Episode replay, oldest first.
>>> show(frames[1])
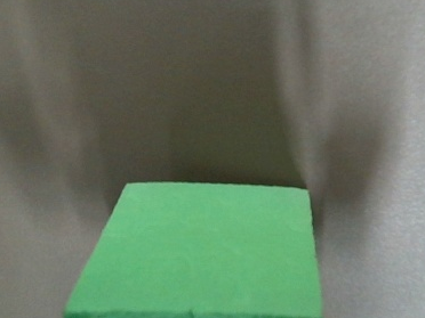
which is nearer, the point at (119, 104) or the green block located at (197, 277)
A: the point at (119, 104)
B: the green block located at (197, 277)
B: the green block located at (197, 277)

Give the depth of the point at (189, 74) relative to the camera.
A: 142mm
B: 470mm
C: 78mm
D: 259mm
A: 142mm

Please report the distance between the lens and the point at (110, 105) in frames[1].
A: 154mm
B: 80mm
A: 154mm

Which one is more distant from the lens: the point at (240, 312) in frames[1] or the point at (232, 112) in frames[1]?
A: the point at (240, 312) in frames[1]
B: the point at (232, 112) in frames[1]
B: the point at (232, 112) in frames[1]

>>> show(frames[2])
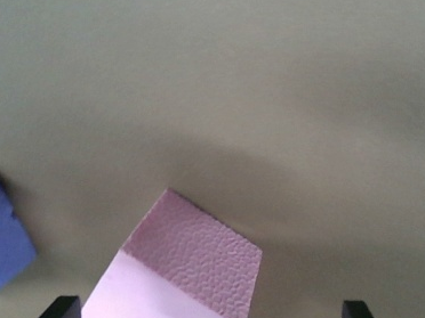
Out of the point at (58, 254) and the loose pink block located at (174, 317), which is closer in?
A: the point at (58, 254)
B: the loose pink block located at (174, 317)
B: the loose pink block located at (174, 317)

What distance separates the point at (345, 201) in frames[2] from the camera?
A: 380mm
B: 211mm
B: 211mm

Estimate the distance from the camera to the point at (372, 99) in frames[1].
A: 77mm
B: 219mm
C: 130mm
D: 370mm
C: 130mm

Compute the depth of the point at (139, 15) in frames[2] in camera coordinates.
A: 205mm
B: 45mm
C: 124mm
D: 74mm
A: 205mm

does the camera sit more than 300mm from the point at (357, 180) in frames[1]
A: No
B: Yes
A: No

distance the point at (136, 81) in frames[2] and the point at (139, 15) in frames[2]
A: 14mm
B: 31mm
B: 31mm

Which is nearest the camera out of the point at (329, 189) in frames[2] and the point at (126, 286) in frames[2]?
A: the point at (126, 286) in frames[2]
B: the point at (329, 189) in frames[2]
A: the point at (126, 286) in frames[2]

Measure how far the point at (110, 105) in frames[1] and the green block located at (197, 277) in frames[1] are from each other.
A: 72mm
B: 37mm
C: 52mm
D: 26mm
A: 72mm

